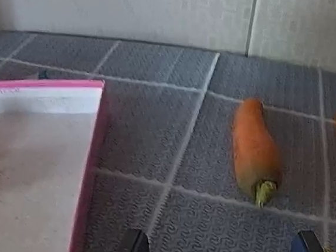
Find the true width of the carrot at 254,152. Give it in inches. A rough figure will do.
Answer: 1
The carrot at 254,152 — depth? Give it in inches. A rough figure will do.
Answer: 9
